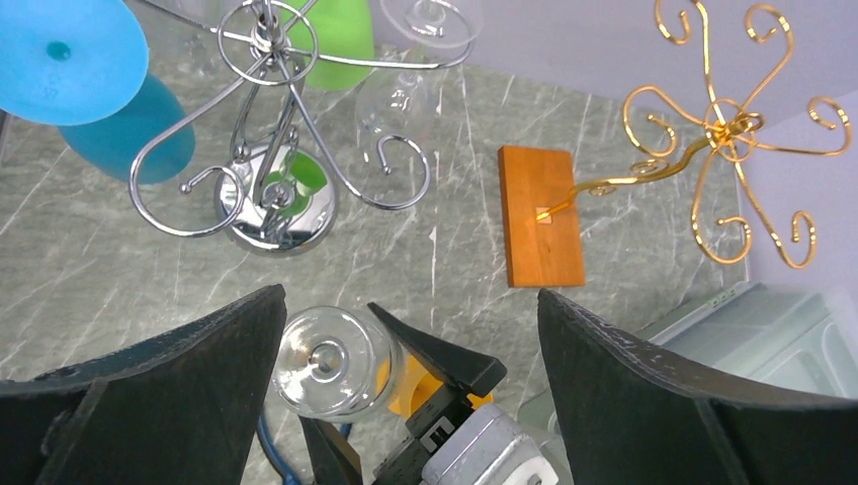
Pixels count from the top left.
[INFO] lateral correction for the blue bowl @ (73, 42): Left.
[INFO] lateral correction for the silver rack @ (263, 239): Left.
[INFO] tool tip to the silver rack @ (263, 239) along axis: 25.6 centimeters.
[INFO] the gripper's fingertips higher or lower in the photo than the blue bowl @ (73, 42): Lower.
